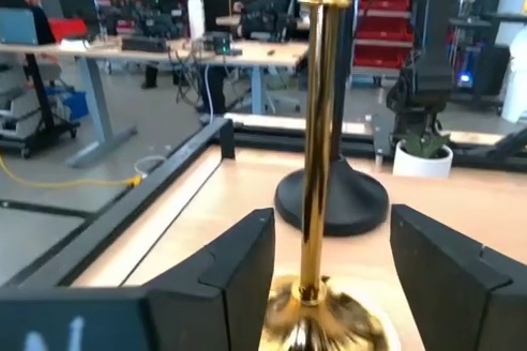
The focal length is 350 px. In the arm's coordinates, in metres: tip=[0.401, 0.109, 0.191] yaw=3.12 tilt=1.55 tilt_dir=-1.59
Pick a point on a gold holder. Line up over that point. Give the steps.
Gold holder: pixel (318, 319)
Spot straight below the gripper: (331, 292)
Error right in the picture ≈ -0.005 m
Error up in the picture ≈ -0.008 m
Picture right, in the arm's axes = (cos(yaw), sin(yaw)) = (cos(3.12), sin(3.12)) = (-1.000, 0.022)
Picture up, in the arm's axes = (-sin(yaw), cos(yaw)) = (-0.022, -1.000)
Move = error right * picture right + error up * picture up = -0.005 * (-1.000, 0.022) + (-0.008) * (-0.022, -1.000) = (0.005, 0.008) m
Goal = tip + move = (0.401, 0.109) + (0.005, 0.008) = (0.406, 0.117) m
Distance to move = sqrt(0.005^2 + 0.008^2) = 0.009 m
Lined up already (within 0.02 m)? 0.009 < 0.02, so yes
